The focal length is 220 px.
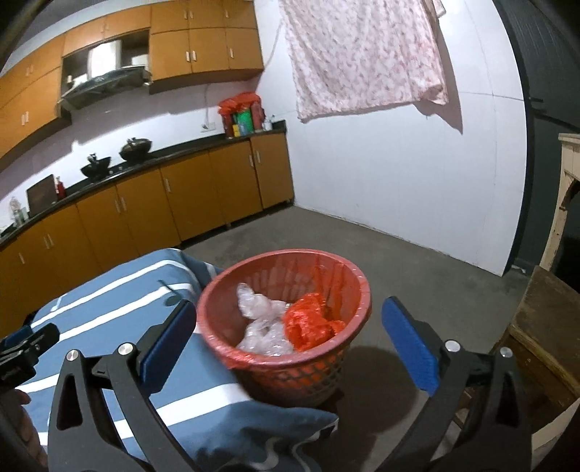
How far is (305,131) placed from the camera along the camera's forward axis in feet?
5.769

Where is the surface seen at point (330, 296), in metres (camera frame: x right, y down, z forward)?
(0.086, 0.128, 0.457)

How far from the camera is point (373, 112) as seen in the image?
1.185 meters

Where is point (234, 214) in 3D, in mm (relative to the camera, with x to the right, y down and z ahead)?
(-488, -194, 1939)

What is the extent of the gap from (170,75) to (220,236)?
154.9cm

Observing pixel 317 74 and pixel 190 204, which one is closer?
pixel 317 74

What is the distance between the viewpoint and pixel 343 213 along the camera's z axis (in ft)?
5.850

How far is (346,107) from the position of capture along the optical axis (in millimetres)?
1320

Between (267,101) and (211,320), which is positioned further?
(267,101)

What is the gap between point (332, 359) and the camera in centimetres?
29.2

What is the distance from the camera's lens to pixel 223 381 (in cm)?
21.9

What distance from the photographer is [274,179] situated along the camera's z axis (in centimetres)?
206.4

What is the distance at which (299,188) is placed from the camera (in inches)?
84.10

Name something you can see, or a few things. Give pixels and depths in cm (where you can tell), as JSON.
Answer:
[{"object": "red plastic basket", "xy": [357, 290], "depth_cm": 35.1}, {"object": "wooden stool", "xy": [544, 326]}, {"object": "crumpled red bag", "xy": [308, 321], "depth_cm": 33.8}, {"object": "pink cloth", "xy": [362, 54], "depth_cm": 100.4}, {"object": "crumpled clear plastic bag", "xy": [259, 320]}]

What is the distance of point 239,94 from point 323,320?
98.25 inches

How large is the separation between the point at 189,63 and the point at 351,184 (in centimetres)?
179.1

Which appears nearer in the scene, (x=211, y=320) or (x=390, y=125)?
(x=211, y=320)

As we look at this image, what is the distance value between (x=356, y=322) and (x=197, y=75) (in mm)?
2261
